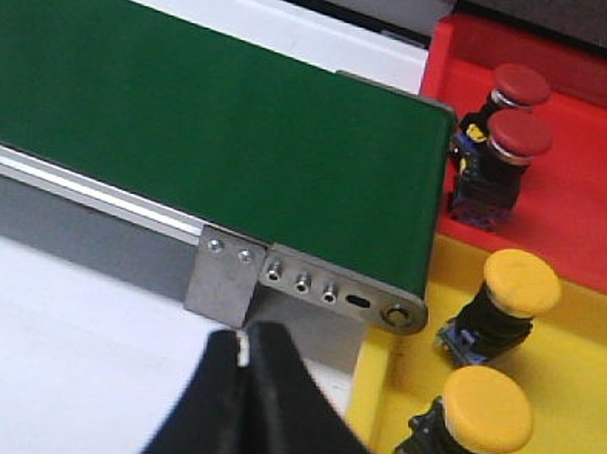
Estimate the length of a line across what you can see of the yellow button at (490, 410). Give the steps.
Physical size: about 3.6 cm
Opposite edges: (444, 410), (530, 410)
Size in pixels = 530 - 444 = 86 px
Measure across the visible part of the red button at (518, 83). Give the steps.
Physical size: about 3.6 cm
Opposite edges: (493, 71), (547, 98)
Size in pixels = sqrt((547 - 493)^2 + (98 - 71)^2) = 60 px
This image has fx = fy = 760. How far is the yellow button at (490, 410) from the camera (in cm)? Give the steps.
Depth = focal length * physical size / size in pixels = 760 * 3.6 / 86 = 31.8 cm
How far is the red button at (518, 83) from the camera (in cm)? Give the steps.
Depth = focal length * physical size / size in pixels = 760 * 3.6 / 60 = 45.6 cm
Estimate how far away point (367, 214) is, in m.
0.384
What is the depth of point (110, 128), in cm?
39.3
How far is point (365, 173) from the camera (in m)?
0.406
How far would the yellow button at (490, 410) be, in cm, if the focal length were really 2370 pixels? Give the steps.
Depth = focal length * physical size / size in pixels = 2370 * 3.6 / 86 = 99.2 cm
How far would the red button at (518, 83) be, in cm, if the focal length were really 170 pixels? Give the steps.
Depth = focal length * physical size / size in pixels = 170 * 3.6 / 60 = 10.2 cm
